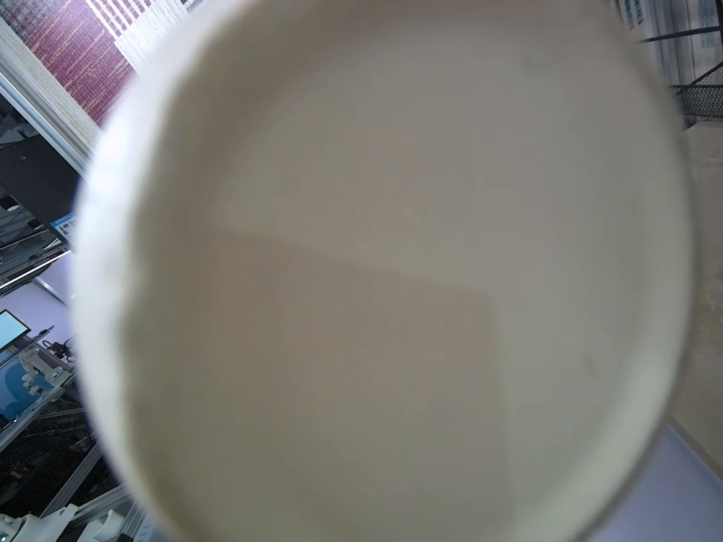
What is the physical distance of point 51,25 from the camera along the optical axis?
0.523 m

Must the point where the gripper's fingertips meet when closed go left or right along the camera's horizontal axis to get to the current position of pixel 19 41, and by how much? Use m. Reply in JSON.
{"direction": "left", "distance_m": 0.593}

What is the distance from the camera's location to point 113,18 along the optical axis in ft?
1.703

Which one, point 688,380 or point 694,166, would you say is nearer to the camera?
point 688,380

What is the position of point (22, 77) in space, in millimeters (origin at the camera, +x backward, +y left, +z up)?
(-552, 606, 326)

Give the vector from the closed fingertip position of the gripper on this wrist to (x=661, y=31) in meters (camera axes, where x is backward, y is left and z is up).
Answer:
(-0.419, -0.520, 0.438)

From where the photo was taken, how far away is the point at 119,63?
548mm

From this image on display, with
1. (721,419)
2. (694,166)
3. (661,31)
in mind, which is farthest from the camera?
(661,31)

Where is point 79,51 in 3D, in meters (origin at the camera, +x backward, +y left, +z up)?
(-0.540, 0.496, 0.362)

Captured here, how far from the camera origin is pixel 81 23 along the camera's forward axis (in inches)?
20.53

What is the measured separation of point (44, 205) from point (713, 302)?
1135mm

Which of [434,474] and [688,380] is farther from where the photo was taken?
[688,380]

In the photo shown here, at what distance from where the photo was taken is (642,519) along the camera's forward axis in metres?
0.236

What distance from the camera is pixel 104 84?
1.846 ft

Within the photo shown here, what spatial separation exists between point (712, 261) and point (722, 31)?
0.363 metres

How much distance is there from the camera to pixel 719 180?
41.8cm

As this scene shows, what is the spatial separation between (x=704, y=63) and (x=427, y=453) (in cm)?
77.8

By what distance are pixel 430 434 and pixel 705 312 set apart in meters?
0.440

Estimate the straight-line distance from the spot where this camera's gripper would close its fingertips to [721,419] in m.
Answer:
0.346

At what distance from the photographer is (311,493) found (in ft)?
0.213

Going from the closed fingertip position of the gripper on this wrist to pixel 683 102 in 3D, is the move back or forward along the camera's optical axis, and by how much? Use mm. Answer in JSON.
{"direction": "forward", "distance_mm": 372}

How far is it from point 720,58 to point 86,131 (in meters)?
1.102

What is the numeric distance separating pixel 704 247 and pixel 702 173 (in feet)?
0.539

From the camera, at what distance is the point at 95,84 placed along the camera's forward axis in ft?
1.843

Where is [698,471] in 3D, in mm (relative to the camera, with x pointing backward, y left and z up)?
(-236, -264, -146)

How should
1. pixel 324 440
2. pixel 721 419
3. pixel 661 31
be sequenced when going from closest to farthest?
pixel 324 440 → pixel 721 419 → pixel 661 31

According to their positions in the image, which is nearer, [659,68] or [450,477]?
[450,477]
